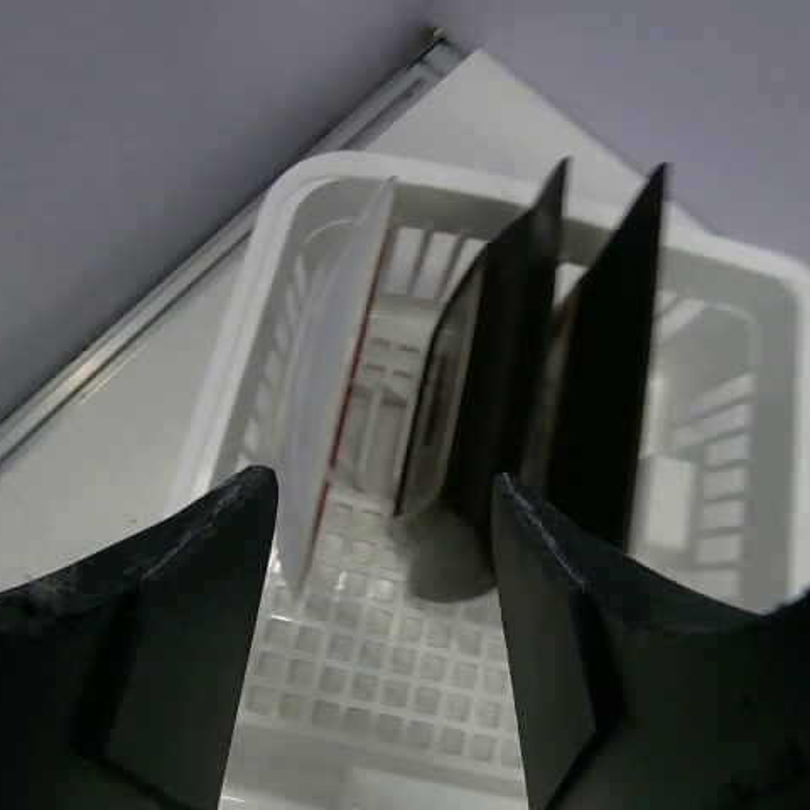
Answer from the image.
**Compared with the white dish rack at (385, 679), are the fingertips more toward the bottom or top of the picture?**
top

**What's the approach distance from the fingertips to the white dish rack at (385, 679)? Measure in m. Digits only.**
0.049

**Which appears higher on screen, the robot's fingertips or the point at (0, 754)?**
the robot's fingertips

